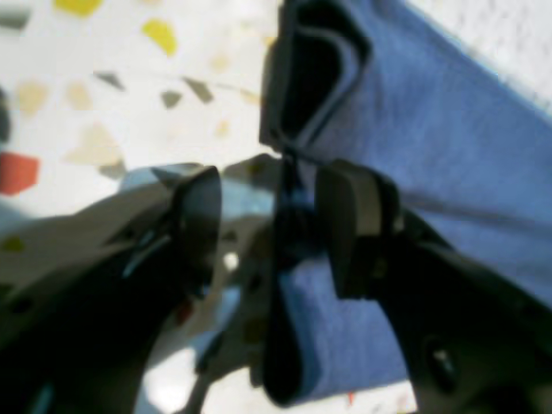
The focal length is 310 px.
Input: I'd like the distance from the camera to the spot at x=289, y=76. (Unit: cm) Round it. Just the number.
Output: 13
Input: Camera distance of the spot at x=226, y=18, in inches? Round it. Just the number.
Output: 5
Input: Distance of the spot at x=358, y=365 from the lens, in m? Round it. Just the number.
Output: 0.14
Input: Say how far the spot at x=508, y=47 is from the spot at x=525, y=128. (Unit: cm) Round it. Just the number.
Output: 7
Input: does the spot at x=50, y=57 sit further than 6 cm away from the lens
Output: Yes.
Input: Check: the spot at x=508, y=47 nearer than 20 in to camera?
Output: Yes.
